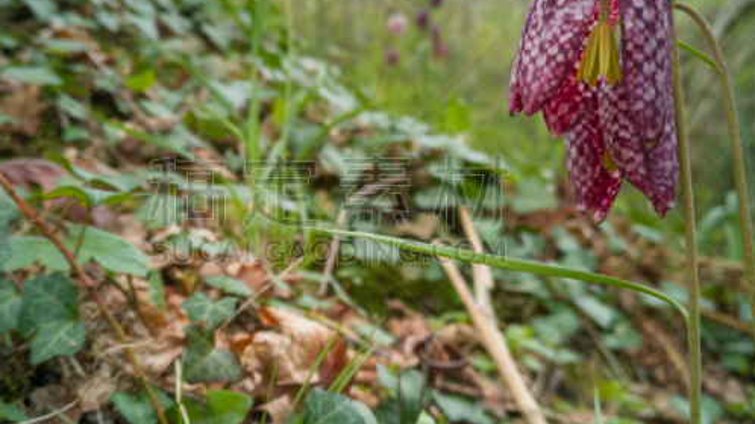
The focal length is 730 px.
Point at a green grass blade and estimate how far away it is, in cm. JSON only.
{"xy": [508, 265], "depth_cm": 10.9}
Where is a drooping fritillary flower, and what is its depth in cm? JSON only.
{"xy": [602, 77], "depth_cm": 12.1}
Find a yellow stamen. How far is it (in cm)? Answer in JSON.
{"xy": [601, 43], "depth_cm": 11.6}
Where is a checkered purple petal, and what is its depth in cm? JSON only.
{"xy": [645, 47], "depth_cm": 11.6}
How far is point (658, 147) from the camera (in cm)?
11.8
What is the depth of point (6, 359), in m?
0.168
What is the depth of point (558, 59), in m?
0.121
